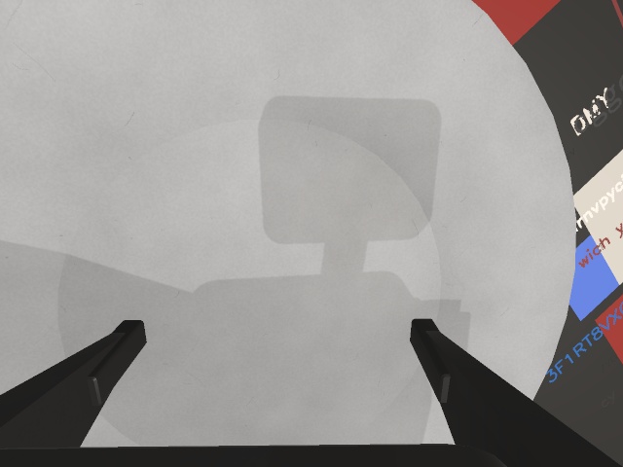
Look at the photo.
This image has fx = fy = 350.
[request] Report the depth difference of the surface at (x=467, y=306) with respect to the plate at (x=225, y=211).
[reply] 27 mm
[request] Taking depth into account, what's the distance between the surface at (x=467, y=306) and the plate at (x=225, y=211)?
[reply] 104 mm
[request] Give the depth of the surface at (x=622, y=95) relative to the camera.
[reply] 145 mm
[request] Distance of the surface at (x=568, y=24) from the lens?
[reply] 133 mm
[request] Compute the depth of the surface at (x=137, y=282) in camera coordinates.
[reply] 117 mm
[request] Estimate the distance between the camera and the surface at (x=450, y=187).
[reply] 130 mm
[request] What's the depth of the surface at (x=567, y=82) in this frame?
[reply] 138 mm
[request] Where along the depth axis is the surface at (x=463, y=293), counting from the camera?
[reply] 144 mm
